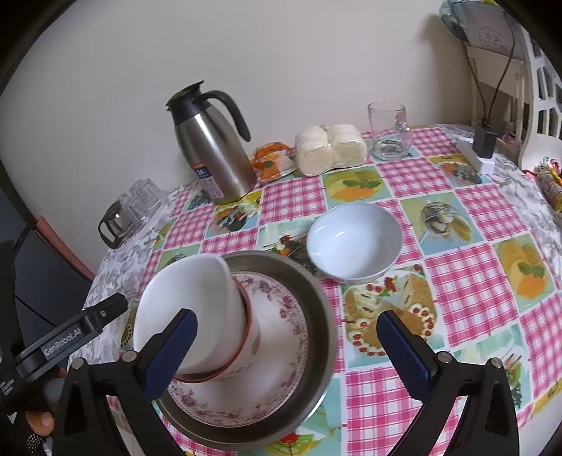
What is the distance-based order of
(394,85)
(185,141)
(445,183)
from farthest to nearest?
1. (394,85)
2. (185,141)
3. (445,183)

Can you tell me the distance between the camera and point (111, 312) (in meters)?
0.13

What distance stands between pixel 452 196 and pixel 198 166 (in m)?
0.49

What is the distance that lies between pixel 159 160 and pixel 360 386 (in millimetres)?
770

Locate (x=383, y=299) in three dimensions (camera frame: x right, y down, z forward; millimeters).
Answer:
(117, 62, 233)

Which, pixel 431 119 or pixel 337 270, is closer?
pixel 337 270

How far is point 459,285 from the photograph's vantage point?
202 mm

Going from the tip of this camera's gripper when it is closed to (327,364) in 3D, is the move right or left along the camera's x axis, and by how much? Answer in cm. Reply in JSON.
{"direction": "right", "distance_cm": 3.5}

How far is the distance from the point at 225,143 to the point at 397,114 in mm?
344

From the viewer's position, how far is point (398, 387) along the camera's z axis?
0.542ft

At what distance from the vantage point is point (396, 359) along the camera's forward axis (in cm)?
8.3

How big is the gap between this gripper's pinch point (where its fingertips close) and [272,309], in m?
0.11

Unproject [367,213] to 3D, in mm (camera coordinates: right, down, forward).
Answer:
(108, -44, 265)

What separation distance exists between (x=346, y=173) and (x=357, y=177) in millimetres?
28

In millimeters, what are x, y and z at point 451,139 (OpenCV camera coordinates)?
(420, -274, 371)

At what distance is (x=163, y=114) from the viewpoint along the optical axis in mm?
473

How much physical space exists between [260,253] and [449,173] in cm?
38.5

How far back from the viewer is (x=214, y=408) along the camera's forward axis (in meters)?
0.17

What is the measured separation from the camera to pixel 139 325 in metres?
0.15

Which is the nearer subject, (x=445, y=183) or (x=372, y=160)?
(x=445, y=183)

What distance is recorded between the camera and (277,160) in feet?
1.44

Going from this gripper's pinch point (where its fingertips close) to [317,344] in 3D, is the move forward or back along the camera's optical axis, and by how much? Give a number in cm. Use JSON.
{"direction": "forward", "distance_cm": 4.7}

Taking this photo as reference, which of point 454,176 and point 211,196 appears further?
point 211,196

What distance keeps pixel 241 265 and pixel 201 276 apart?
0.08 metres

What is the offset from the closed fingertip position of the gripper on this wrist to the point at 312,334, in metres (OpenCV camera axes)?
(0.024, 0.043, 0.055)

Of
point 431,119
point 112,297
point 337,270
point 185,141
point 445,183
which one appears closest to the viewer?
point 112,297

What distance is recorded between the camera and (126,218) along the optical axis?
0.55 metres
